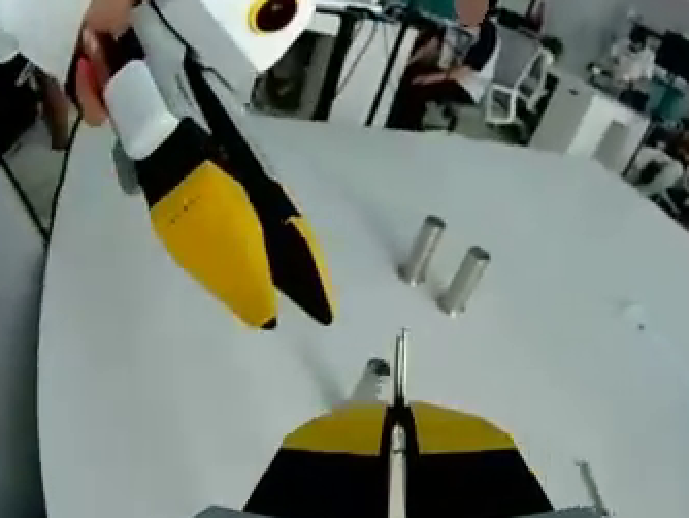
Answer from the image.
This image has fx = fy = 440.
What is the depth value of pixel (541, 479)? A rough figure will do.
Its depth is about 26 centimeters.
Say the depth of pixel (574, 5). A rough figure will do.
It's about 400 centimeters away.
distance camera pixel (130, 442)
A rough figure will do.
It's about 21 centimeters away.
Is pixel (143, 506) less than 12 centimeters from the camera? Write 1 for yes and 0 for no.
0
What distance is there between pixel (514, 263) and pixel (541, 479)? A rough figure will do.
Somewhere around 27 centimeters.
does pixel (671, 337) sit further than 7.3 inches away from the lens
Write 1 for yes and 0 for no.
1
